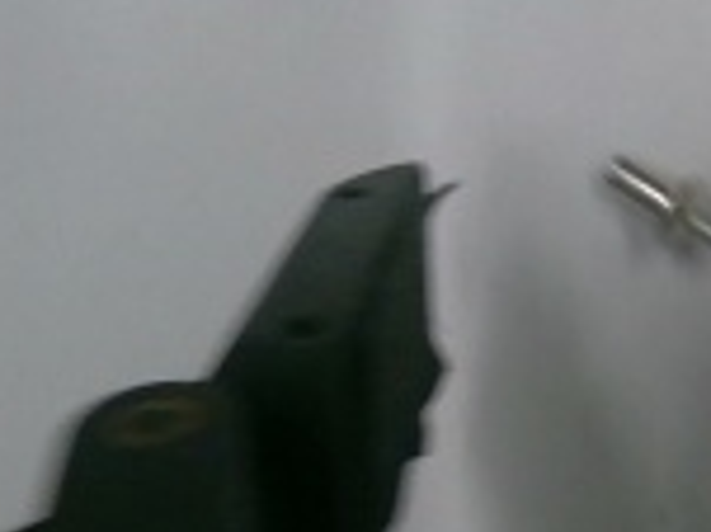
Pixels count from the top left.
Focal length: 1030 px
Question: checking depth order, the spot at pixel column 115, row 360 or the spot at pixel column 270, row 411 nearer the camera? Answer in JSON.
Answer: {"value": "spot at pixel column 270, row 411"}

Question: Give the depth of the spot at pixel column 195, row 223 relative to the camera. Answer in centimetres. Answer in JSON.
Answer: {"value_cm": 13.5}

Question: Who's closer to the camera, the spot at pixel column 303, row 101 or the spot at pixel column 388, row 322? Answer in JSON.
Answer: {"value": "spot at pixel column 388, row 322"}

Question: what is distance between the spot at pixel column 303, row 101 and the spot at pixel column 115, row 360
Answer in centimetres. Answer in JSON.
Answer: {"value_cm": 4.0}

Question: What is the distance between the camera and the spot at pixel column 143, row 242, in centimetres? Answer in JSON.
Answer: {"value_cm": 13.7}

